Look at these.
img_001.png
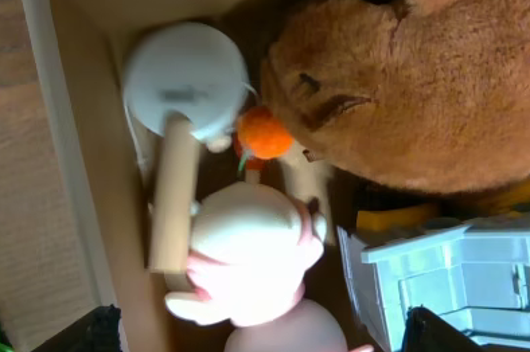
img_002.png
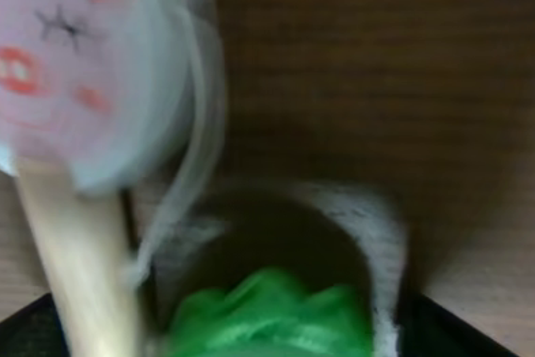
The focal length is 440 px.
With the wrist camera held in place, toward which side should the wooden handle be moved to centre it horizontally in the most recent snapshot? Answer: right
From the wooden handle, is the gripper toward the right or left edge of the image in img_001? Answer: right
